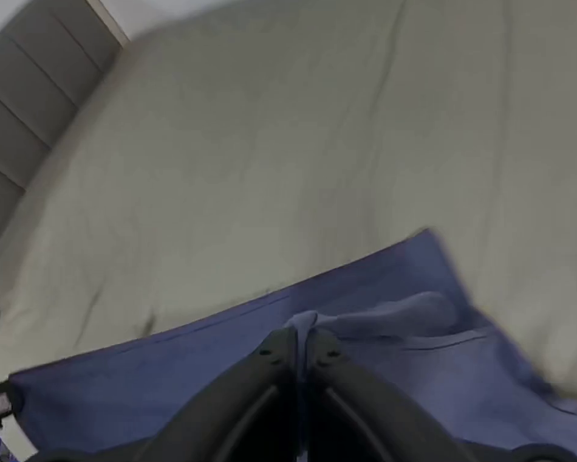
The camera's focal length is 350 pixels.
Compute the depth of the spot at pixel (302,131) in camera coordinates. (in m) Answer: The spot at pixel (302,131) sits about 0.488 meters away.
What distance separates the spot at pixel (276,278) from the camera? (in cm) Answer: Depth: 39.6 centimeters.
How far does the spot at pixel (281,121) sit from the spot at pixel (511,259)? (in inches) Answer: Straight line: 14.9 inches.
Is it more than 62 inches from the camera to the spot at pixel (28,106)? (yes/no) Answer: No
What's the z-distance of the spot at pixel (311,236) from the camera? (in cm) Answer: The depth is 40.4 centimeters.
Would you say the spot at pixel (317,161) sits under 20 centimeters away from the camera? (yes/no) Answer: No
